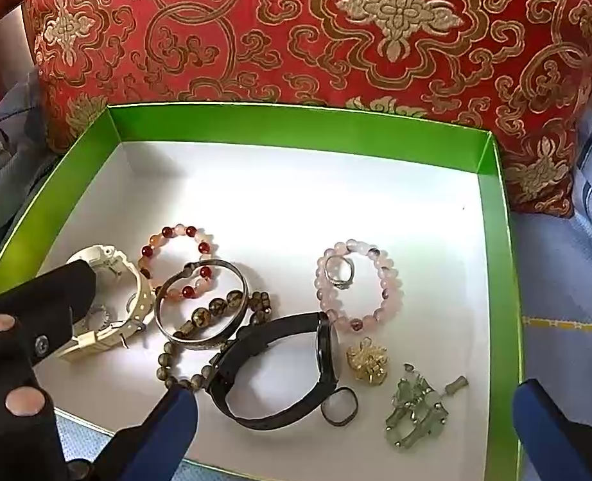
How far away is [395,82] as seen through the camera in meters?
0.21

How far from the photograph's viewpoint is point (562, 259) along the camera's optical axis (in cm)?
23.8

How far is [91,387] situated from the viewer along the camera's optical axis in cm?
20.9

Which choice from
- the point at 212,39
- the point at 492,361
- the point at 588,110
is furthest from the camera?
the point at 588,110

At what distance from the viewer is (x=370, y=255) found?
248 mm

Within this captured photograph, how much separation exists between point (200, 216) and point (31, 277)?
130 millimetres

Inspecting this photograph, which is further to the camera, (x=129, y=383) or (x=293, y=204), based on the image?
(x=293, y=204)

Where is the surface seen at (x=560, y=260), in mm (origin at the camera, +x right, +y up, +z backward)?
(189, -11, -237)

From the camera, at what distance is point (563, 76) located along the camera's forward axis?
179 millimetres

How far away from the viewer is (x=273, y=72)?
221 millimetres

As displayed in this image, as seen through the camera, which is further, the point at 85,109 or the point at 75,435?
the point at 85,109

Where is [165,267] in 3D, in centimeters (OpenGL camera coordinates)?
(-8.9, -1.7, -25.9)

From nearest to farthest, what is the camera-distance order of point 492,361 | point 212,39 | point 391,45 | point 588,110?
point 492,361
point 391,45
point 212,39
point 588,110

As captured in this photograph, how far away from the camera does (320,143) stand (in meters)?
0.26

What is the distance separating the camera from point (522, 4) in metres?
0.15

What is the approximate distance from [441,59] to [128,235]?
241 mm

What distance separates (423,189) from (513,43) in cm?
11.8

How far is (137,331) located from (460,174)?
0.23 metres

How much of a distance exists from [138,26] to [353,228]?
199mm

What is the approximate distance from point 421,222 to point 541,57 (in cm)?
13.6

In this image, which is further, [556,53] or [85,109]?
[85,109]

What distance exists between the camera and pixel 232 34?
8.06 inches

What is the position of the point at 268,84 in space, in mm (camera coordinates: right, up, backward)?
(-19, 96, -230)
